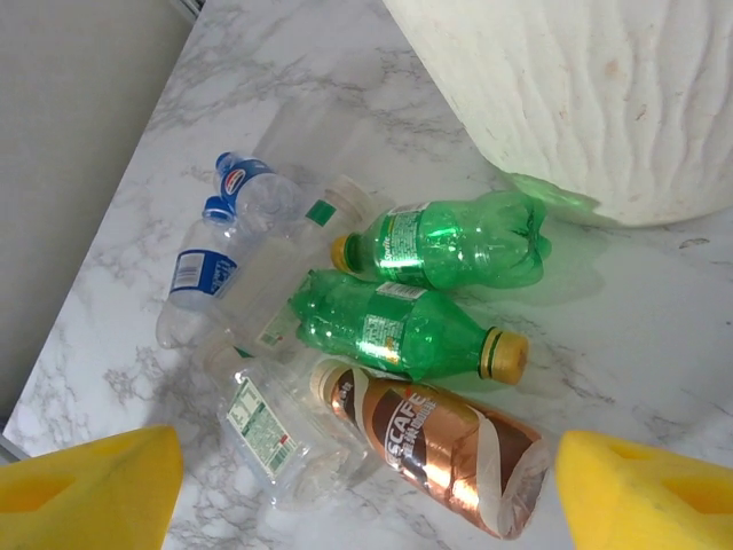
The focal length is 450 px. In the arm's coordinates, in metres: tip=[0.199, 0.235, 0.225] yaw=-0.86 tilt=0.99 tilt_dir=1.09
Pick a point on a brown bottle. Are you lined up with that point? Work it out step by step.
Brown bottle: at (479, 461)
Where the gripper would land, going straight down: (533, 480)
Error right in the picture ≈ -0.020 m
Error up in the picture ≈ 0.008 m
Picture right, in the arm's axes = (cos(yaw), sin(yaw)) = (cos(-0.86), sin(-0.86)) = (0.652, -0.758)
Picture up, in the arm's axes = (-sin(yaw), cos(yaw)) = (0.758, 0.652)
Move = error right · picture right + error up · picture up = -0.020 · (0.652, -0.758) + 0.008 · (0.758, 0.652) = (-0.007, 0.020) m
Target = tip + move = (0.199, 0.235) + (-0.007, 0.020) = (0.192, 0.255) m
Length of the move = √((-0.007)² + 0.020²) = 0.021 m
Lined up (within 0.02 m)? 0.021 ≥ 0.02, so no
